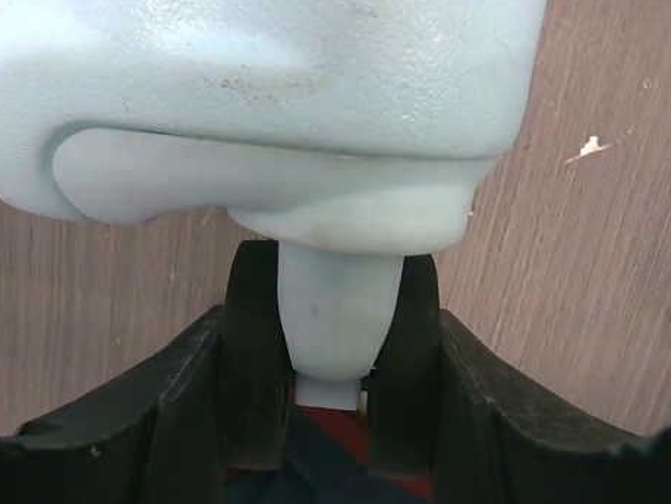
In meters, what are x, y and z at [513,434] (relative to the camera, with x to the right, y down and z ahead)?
(0.022, 0.022, 0.070)

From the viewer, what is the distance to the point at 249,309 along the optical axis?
4.68 inches

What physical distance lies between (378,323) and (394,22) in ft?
0.190

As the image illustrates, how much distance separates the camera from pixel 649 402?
1.079 feet

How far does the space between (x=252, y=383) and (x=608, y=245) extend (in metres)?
0.254

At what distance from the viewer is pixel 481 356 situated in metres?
0.108

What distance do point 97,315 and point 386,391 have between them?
0.300 meters

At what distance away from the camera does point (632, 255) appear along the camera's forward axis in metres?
0.308

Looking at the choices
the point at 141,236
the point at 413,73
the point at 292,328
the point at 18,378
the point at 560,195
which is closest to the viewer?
the point at 413,73

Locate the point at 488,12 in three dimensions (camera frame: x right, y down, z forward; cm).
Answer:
(2.1, -3.3, 7.9)

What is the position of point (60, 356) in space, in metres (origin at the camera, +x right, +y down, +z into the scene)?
(-0.183, 0.070, 0.380)

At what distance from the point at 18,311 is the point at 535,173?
1.092ft

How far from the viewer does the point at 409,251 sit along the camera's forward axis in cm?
9.7

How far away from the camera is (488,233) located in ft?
1.037

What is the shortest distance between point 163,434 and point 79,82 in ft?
0.167

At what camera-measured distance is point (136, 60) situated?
0.262 feet

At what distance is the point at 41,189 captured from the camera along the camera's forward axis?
92 millimetres

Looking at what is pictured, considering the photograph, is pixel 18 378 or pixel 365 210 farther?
pixel 18 378

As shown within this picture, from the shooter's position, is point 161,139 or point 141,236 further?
point 141,236

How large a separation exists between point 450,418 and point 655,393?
283mm

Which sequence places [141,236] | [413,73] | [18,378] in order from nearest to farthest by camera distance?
[413,73]
[141,236]
[18,378]

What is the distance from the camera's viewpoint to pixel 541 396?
0.293ft
